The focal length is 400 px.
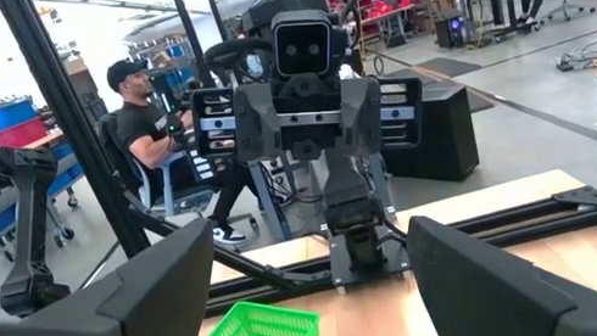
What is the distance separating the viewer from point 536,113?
10.103 feet

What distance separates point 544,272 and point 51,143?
4.333m

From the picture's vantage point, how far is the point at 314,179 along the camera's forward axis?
2820 millimetres

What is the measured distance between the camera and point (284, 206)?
255.3 centimetres

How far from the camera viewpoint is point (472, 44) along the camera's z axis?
18.106 feet

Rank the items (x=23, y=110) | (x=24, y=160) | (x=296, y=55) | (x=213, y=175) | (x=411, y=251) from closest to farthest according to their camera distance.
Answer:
(x=411, y=251), (x=296, y=55), (x=24, y=160), (x=213, y=175), (x=23, y=110)

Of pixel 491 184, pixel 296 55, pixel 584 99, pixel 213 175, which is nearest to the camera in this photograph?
pixel 296 55

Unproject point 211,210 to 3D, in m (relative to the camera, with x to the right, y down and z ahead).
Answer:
(-0.499, 0.239, 2.223)

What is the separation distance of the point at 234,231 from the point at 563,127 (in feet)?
7.645

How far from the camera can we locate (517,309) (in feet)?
0.221

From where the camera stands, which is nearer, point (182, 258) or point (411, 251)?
point (182, 258)

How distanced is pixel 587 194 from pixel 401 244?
0.299 m

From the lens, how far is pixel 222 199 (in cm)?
214.2

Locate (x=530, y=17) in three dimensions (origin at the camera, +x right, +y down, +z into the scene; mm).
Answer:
(3018, -1960, 5194)

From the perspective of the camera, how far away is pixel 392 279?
2.055ft

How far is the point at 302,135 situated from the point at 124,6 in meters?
4.914

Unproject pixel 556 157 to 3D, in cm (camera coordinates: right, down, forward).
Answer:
(153.2, -6.2, 239.2)

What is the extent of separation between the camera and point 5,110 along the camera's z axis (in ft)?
11.089

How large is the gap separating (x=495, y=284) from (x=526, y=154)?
2844 millimetres

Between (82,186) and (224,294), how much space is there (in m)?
4.163

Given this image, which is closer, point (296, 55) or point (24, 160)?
point (296, 55)

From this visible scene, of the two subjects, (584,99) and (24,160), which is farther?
(584,99)

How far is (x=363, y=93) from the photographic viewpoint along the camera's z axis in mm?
306
